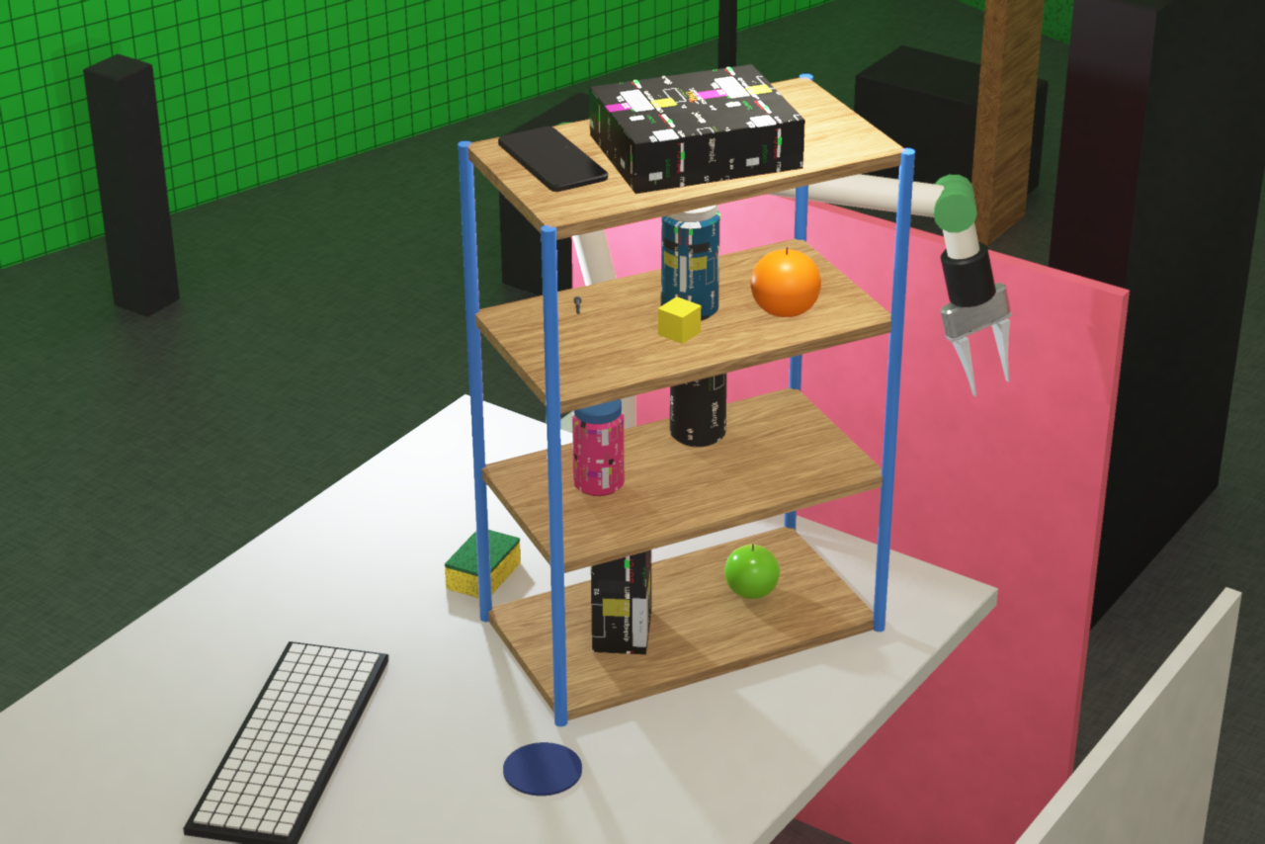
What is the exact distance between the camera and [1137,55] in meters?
3.78

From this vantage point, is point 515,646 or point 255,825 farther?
point 515,646

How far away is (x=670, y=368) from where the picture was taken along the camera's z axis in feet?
8.83

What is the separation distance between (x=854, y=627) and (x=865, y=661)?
0.185ft

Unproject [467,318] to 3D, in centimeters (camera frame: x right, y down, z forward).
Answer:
(-19.3, -12.1, 280.6)

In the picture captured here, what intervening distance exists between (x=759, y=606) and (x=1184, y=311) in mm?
1554

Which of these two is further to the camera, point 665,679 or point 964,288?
point 964,288

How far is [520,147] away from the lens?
2.67 meters

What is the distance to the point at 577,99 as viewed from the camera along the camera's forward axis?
217.49 inches

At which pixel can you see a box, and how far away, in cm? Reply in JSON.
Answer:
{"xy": [696, 128], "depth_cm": 258.3}

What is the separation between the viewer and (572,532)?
2.79 m

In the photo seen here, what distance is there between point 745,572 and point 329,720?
555mm

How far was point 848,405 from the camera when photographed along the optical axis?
348.2 centimetres

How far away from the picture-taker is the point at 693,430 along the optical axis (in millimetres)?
2934

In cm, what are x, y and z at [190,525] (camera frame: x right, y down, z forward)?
(-86.7, 20.2, 468.4)

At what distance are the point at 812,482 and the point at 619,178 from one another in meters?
0.49

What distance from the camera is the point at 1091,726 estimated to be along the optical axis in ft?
13.57

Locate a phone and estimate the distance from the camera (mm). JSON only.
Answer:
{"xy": [552, 159], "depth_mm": 2641}

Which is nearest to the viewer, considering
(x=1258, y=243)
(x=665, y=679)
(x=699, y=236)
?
(x=699, y=236)
